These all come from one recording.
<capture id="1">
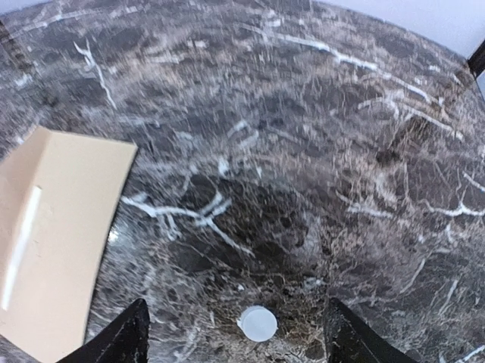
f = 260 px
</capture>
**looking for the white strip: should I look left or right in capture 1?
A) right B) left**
B) left

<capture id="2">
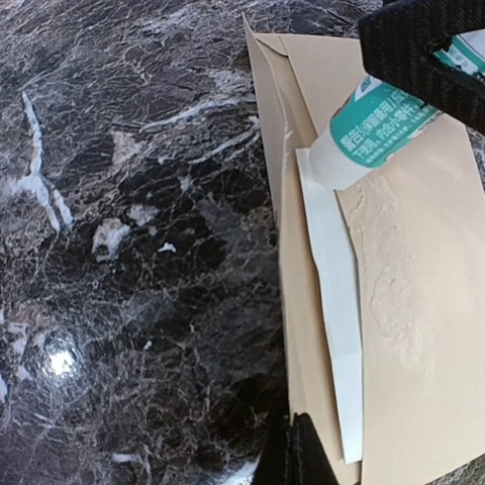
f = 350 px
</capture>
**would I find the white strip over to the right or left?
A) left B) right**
B) right

